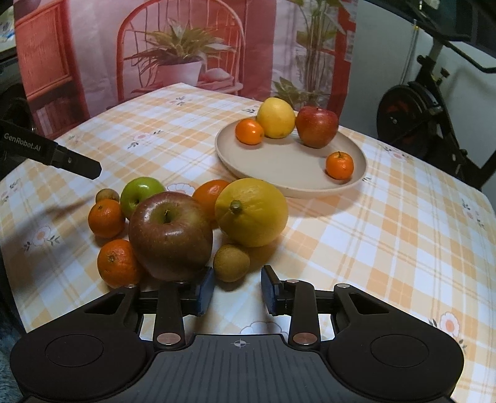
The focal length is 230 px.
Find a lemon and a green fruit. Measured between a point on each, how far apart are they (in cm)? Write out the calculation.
Lemon: pixel (250, 207), depth ≈ 15.2 cm
Green fruit: pixel (231, 262), depth ≈ 15.1 cm
Difference in the image plane ≈ 3.8 cm
Depth difference = 15.2 - 15.1 = 0.1 cm
Distance = √(difference in the image plane² + depth difference²) = √(3.8² + 0.1²) = 3.8 cm
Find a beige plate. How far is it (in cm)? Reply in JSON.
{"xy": [293, 167], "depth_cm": 27.6}
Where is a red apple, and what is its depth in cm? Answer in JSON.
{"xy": [317, 125], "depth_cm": 27.3}
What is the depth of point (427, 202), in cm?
24.1
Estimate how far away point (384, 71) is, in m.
1.010
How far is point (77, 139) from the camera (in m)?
0.359
